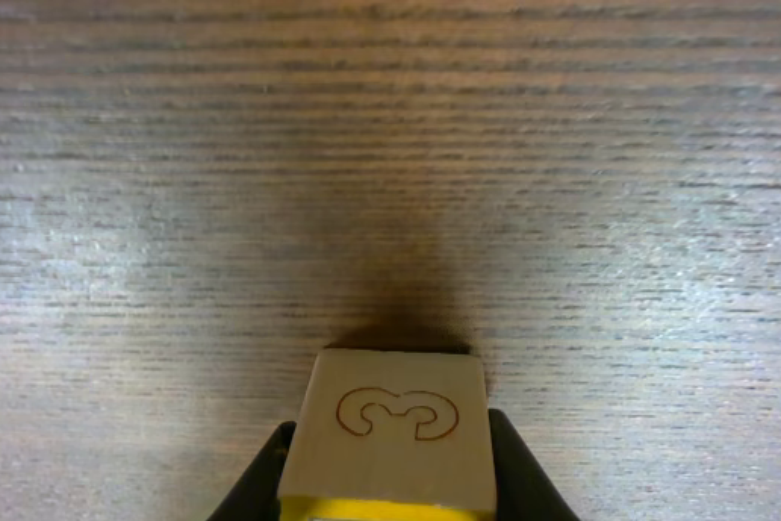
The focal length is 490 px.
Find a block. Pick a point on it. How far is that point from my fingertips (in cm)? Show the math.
Where the fingertips would meet: pixel (376, 447), depth ≈ 9.5 cm
Block: pixel (388, 474), depth ≈ 6.9 cm
Forward = object depth - fingertip depth = 6.9 - 9.5 = -2.6 cm
Right of the fingertips ≈ 0.2 cm
Down from the fingertips ≈ -0.5 cm
Distance = √(forward² + right² + down²) = √((-2.6)² + 0.2² + (-0.5)²) = 2.7 cm
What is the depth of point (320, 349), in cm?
9.0
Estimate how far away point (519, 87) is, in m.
0.061
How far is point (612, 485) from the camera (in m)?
0.115
